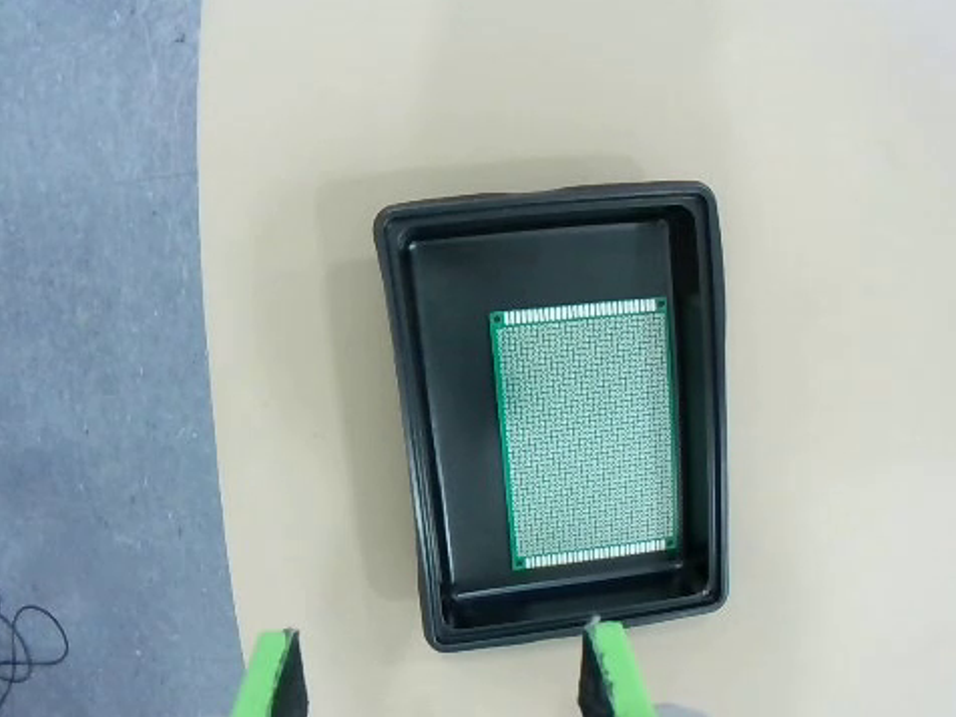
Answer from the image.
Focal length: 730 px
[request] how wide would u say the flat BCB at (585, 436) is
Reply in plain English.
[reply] 8.2 centimetres wide.
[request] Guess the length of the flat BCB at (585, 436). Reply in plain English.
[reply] 12.0 centimetres end to end.
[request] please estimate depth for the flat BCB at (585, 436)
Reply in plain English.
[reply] Its depth is about 31.9 centimetres.
